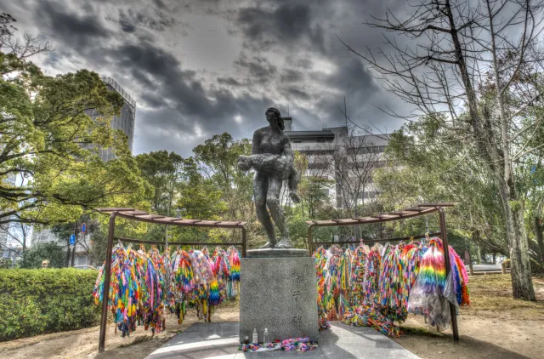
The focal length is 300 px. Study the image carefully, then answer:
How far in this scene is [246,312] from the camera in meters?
4.48

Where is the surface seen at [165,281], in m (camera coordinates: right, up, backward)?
(-2.01, -1.91, -5.70)

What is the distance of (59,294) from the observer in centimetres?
669

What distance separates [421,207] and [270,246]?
8.87 ft

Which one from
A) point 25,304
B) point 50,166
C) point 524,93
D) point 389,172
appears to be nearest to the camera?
point 25,304

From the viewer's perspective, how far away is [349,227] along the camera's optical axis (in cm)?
2252

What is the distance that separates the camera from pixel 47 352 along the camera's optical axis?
4957 millimetres

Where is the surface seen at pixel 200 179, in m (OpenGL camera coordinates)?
(-5.35, -0.03, -22.56)

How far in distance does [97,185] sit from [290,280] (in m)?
8.65

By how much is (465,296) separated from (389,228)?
20.7 meters

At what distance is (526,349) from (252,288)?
4.22 metres

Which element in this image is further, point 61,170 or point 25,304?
point 61,170

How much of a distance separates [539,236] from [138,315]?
1891 centimetres

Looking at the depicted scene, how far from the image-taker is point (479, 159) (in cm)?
1142

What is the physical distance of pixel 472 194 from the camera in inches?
555

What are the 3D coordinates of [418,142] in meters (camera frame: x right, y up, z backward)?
(6.84, 1.72, -14.12)

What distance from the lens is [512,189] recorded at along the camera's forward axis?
920cm

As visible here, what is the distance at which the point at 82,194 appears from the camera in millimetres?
10031

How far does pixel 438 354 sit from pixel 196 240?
12392 mm

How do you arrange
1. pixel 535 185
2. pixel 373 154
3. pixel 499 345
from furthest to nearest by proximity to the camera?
pixel 373 154, pixel 535 185, pixel 499 345

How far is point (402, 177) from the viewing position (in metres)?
18.5

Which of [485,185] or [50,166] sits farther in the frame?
[485,185]

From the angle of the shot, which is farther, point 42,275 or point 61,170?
point 61,170
